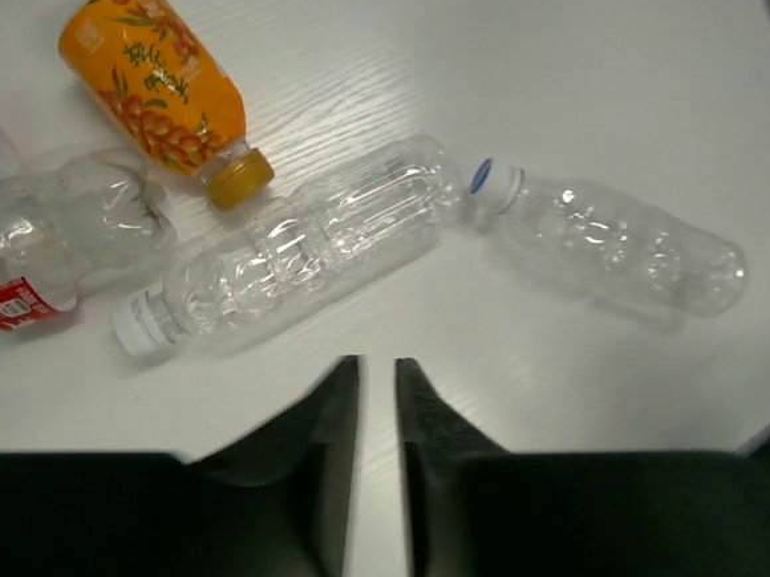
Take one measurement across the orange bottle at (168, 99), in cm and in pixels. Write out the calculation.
Real size ≈ 6.2 cm
Edge pixels: (128, 133), (215, 61)
Size in pixels = √((215 − 128)² + (133 − 61)²) = 113 px
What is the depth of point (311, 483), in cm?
7.2
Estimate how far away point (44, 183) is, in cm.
25.1
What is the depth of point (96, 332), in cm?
30.4
